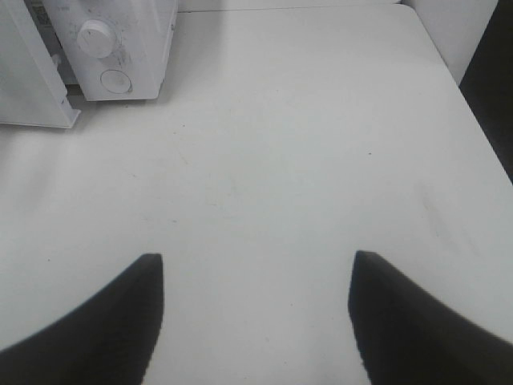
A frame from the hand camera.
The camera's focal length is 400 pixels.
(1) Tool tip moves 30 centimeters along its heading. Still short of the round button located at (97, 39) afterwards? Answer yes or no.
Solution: Yes.
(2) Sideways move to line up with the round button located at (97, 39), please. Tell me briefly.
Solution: From here, 16.2 centimeters to the left.
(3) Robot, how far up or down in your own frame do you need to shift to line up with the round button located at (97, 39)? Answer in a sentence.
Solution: Jog 5.6 centimeters up.
